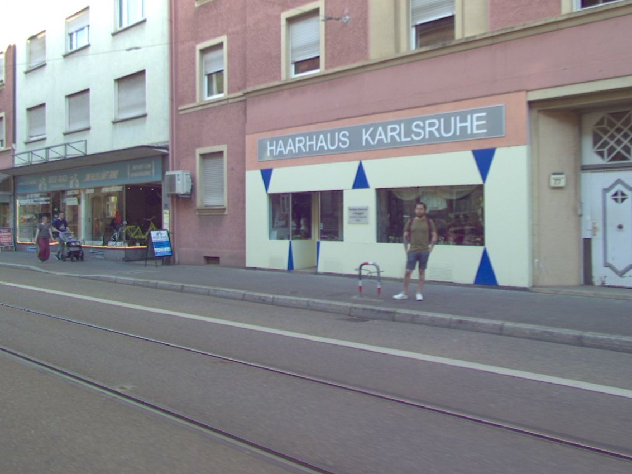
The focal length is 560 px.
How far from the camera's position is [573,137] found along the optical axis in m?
10.5

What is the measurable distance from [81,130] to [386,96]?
1491cm

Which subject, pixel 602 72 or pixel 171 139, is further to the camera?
pixel 171 139

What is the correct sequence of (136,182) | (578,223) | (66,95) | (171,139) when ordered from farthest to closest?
1. (66,95)
2. (136,182)
3. (171,139)
4. (578,223)

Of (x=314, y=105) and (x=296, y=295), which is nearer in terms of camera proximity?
(x=296, y=295)

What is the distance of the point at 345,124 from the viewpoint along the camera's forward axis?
1328 centimetres

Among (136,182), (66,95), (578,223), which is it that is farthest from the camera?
(66,95)

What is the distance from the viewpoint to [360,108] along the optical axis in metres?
13.0

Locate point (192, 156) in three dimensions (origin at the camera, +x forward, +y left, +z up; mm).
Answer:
(17542, 3931, 2479)

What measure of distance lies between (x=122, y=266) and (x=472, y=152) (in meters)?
13.3

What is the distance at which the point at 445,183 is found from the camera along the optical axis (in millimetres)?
11620

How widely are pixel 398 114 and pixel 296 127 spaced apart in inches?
124

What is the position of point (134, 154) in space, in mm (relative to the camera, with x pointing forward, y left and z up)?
(18220, 5986, 2657)

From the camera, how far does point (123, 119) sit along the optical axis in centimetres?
2023

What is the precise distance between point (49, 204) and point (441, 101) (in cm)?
2267

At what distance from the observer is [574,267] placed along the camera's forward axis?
10.6m

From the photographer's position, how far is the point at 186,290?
42.0 ft

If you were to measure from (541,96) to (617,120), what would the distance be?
144 cm

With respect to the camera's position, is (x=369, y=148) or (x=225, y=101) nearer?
(x=369, y=148)

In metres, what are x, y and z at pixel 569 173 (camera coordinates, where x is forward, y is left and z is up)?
(10.51, -4.79, 1.16)

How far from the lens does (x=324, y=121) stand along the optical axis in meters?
13.7

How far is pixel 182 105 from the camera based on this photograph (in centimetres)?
1787

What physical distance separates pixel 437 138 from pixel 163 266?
34.7 ft
